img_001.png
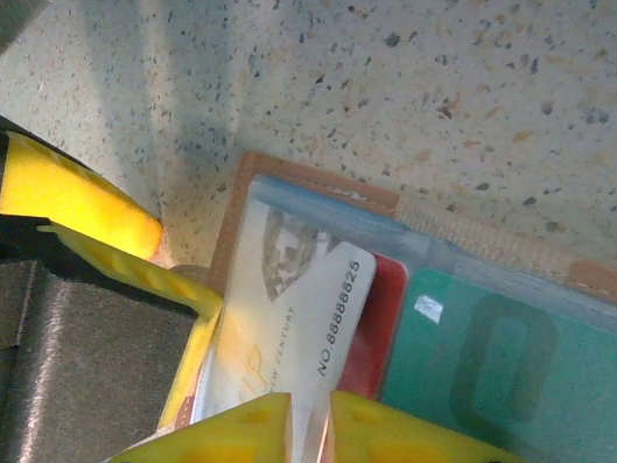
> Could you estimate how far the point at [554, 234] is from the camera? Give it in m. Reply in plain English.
I'd say 0.088 meters.
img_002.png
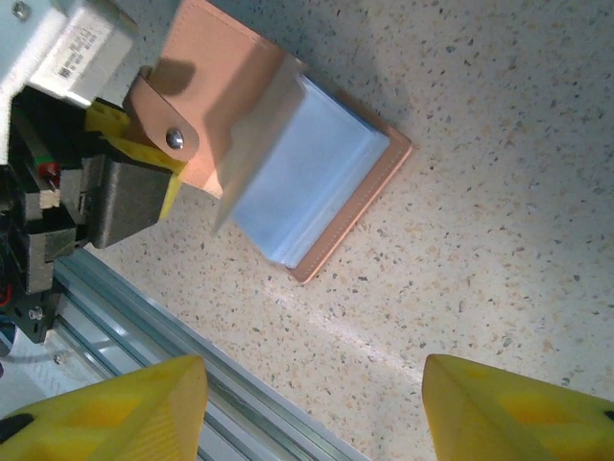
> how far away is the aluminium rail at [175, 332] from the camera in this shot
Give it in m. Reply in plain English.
About 0.296 meters from the camera.
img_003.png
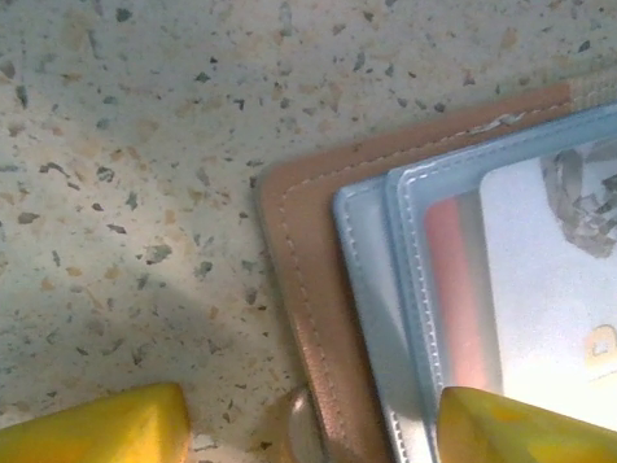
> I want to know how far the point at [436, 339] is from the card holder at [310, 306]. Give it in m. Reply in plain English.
Around 0.023 meters.
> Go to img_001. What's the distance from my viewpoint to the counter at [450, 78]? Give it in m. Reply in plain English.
Estimated at 0.104 meters.
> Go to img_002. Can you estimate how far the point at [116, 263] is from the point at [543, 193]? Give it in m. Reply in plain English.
I'd say 0.317 meters.
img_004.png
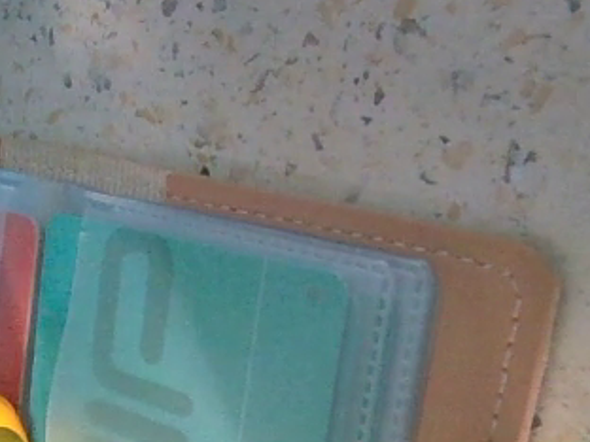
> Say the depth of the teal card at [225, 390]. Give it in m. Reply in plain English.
0.104 meters from the camera.
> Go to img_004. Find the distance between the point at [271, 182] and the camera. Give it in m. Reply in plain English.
The depth is 0.108 meters.
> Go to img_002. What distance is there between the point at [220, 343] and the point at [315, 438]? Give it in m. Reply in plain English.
My estimate is 0.091 meters.
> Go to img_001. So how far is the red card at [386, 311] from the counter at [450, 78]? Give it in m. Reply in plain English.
Estimated: 0.055 meters.
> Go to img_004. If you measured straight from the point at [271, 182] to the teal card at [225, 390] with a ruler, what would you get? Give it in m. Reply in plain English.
About 0.030 meters apart.
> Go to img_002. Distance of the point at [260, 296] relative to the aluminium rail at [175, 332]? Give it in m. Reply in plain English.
I'd say 0.092 meters.
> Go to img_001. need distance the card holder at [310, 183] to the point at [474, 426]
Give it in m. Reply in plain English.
approx 0.072 meters
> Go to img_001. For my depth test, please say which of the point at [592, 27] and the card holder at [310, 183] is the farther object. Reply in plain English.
The card holder at [310, 183].
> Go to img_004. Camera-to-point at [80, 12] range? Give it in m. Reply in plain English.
Depth: 0.130 meters.
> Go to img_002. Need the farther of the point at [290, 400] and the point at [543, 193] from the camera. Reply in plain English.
The point at [290, 400] is further.
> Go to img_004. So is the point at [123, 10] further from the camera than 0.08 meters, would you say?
Yes.
